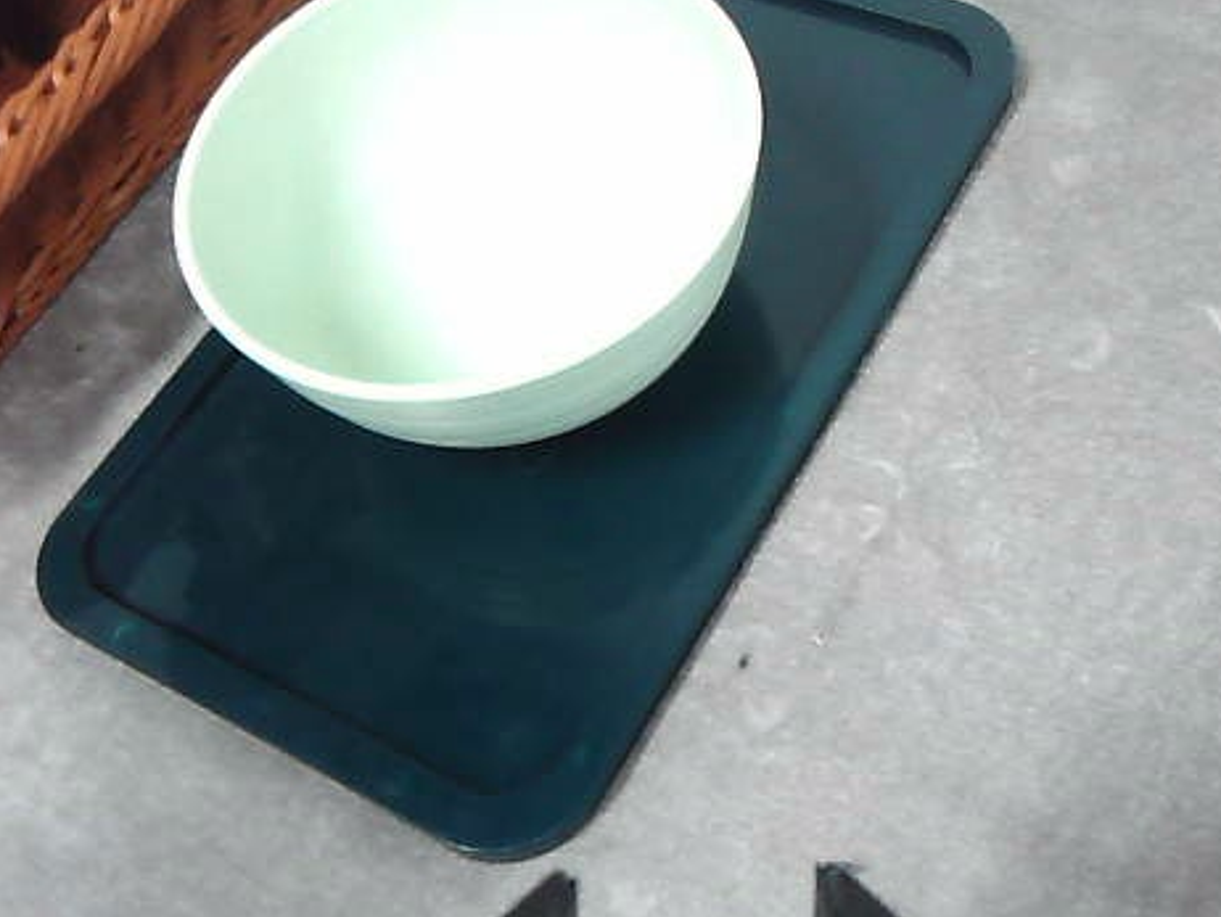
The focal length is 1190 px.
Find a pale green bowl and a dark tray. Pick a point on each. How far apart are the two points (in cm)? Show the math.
Pale green bowl: pixel (463, 207), depth: about 31.8 cm
Dark tray: pixel (434, 630), depth: about 28.6 cm
Difference across the image: about 11.2 cm
Depth difference = 31.8 - 28.6 = 3.2 cm
Total distance = sqrt(difference across the image^2 + depth difference^2) = sqrt(11.2^2 + 3.2^2) = 11.6 cm
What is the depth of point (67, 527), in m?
0.310
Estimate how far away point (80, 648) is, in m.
0.301
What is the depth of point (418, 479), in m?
0.306
